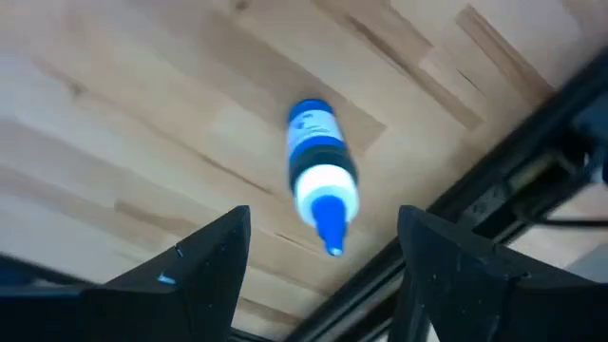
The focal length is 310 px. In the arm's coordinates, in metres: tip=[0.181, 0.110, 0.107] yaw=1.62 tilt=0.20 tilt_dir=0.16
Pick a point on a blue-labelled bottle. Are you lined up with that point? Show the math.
Blue-labelled bottle: at (321, 165)
Spot straight below the gripper: (325, 170)
Error right in the picture ≈ -0.001 m
Error up in the picture ≈ 0.001 m
Picture right, in the arm's axes = (cos(yaw), sin(yaw)) = (cos(1.62), sin(1.62)) = (-0.049, 0.999)
Picture up, in the arm's axes = (-sin(yaw), cos(yaw)) = (-0.999, -0.049)
Move = error right * picture right + error up * picture up = -0.001 * (-0.049, 0.999) + 0.001 * (-0.999, -0.049) = (-0.001, -0.001) m
Goal = tip + move = (0.181, 0.110) + (-0.001, -0.001) = (0.180, 0.109) m
Length of the move = sqrt((-0.001)^2 + (-0.001)^2) = 0.001 m
Lined up (within 0.02 m)? 0.001 < 0.02, so yes
